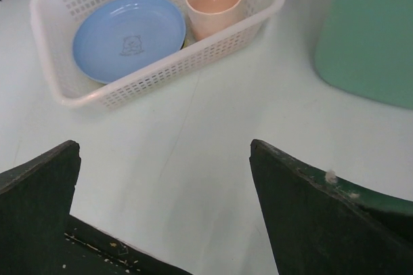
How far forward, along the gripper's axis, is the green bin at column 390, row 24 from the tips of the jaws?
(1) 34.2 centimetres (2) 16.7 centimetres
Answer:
2
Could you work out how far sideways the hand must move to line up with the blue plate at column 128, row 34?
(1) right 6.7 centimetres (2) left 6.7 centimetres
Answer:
2
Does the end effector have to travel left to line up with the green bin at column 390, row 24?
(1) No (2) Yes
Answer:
1
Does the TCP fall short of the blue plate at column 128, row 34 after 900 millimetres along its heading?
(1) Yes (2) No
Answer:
2
